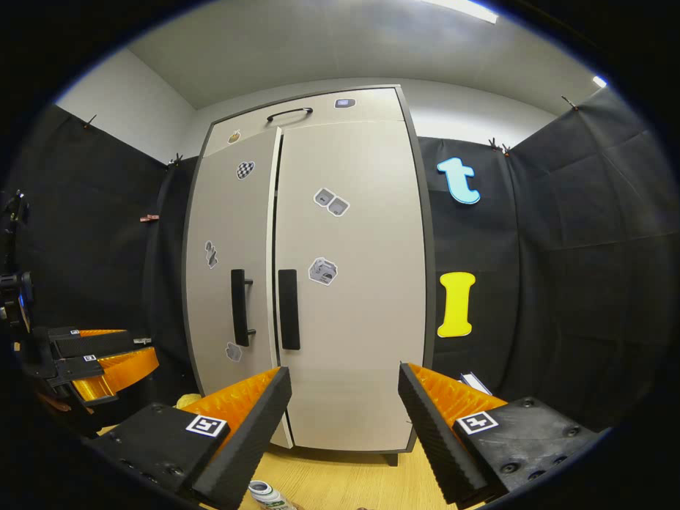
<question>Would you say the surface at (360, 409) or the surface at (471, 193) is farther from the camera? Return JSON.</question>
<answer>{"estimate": "surface at (471, 193)"}</answer>
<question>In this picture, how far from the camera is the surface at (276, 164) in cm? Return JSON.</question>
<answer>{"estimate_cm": 44.6}</answer>
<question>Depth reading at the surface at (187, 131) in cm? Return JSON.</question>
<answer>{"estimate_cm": 139.1}</answer>
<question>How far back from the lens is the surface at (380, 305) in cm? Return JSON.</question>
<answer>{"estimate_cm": 36.9}</answer>
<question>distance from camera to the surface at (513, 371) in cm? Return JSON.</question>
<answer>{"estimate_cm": 76.6}</answer>
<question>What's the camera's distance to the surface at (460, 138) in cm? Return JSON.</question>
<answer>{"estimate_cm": 112.5}</answer>
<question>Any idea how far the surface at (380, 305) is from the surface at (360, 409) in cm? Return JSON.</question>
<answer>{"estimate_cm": 23.8}</answer>
